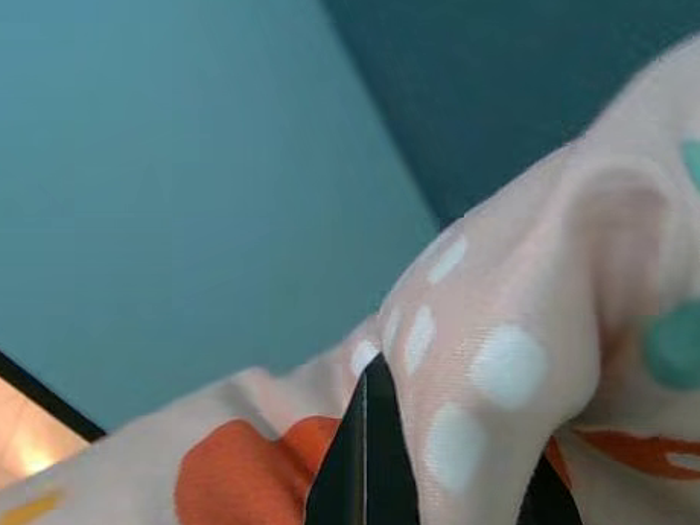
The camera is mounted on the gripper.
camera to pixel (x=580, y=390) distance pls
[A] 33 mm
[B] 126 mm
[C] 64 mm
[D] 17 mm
[C]

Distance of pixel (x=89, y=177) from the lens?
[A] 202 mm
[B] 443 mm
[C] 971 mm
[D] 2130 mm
[B]

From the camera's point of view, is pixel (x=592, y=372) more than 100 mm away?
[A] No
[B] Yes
[A]

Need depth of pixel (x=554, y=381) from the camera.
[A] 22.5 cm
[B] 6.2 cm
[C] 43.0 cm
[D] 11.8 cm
[B]

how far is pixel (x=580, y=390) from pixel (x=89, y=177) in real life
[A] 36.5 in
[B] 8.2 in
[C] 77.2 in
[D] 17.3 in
[D]

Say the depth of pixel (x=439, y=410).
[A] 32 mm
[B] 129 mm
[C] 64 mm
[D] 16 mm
[C]

